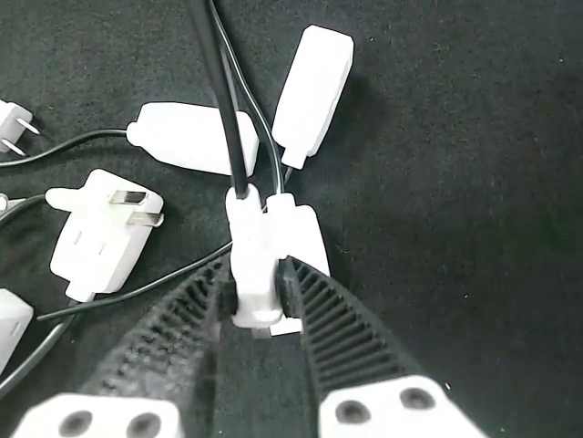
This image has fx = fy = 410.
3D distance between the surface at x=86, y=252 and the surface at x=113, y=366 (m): 0.100
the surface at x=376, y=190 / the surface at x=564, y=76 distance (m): 0.098
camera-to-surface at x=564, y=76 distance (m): 0.185
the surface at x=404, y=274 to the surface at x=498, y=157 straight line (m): 0.066
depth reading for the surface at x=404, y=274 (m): 0.178
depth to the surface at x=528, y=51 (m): 0.189
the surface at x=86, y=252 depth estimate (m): 0.174
